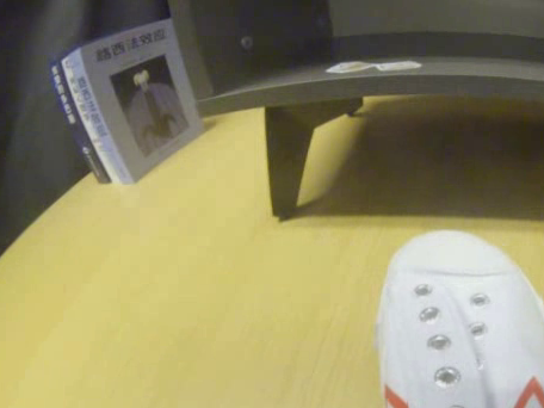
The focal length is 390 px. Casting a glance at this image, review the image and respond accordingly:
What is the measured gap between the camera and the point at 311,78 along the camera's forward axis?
233 millimetres

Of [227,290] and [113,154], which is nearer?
[227,290]

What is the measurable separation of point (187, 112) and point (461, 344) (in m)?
0.556

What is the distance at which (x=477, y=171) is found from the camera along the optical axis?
31.2cm

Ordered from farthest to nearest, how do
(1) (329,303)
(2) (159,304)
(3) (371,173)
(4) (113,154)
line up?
(4) (113,154) > (3) (371,173) > (2) (159,304) > (1) (329,303)

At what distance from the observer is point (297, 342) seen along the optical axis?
0.215 meters

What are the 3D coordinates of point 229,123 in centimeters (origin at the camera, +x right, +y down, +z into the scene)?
(-7.4, -14.7, 61.2)

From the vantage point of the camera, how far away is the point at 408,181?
0.323m

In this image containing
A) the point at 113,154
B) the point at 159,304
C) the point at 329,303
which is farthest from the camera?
the point at 113,154

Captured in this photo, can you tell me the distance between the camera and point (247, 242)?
0.316 metres

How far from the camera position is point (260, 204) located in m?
0.361

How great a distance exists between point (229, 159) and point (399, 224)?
0.858 ft

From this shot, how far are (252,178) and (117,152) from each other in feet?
0.703

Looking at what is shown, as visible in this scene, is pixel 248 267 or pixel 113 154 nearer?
pixel 248 267

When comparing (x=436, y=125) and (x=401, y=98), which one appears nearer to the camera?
(x=436, y=125)

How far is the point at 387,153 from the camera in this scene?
1.228 ft

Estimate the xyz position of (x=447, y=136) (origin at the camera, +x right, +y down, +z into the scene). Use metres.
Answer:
(0.175, -0.089, 0.380)

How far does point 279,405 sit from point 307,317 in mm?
65

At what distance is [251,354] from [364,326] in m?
0.072

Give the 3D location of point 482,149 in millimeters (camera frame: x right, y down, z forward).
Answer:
(197, -71, 344)

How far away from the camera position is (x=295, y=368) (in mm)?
200

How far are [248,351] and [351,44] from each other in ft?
1.080

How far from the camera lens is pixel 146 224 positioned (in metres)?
0.405
